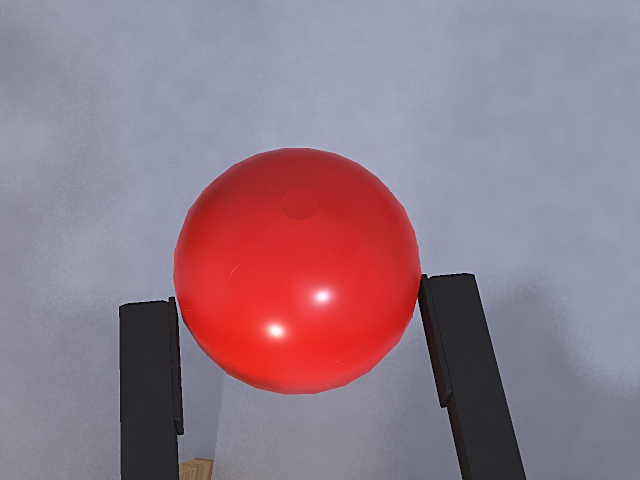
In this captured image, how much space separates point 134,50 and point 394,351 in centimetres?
49.4

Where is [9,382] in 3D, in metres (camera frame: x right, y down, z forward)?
(-0.365, 0.167, 1.093)

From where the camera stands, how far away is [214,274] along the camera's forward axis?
238 millimetres

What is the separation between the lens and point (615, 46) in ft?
3.83

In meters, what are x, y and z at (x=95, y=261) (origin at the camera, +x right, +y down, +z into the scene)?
(-0.270, 0.026, 1.118)

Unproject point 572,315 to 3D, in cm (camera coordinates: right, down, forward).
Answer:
(30.0, 9.0, 110.6)

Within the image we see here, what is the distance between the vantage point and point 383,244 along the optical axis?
24.1 centimetres

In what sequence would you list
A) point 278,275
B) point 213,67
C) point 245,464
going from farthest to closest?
point 213,67 → point 245,464 → point 278,275

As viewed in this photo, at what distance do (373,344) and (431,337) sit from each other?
2.2 cm

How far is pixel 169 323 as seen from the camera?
255 millimetres

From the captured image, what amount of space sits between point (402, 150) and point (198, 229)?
2.995 feet

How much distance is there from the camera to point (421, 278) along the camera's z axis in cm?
26.6

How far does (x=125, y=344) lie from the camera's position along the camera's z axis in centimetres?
25.1

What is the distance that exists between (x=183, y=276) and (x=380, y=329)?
5.4 cm

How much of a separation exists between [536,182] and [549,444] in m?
0.31

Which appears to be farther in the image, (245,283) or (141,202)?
(141,202)

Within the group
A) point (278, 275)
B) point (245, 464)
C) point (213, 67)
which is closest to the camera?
point (278, 275)

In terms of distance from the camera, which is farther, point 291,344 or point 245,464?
point 245,464

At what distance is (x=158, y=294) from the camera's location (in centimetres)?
111.1

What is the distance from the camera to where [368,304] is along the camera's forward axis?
238 mm

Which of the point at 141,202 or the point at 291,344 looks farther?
the point at 141,202

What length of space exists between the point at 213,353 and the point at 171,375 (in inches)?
0.50

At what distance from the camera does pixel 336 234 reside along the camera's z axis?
0.775ft
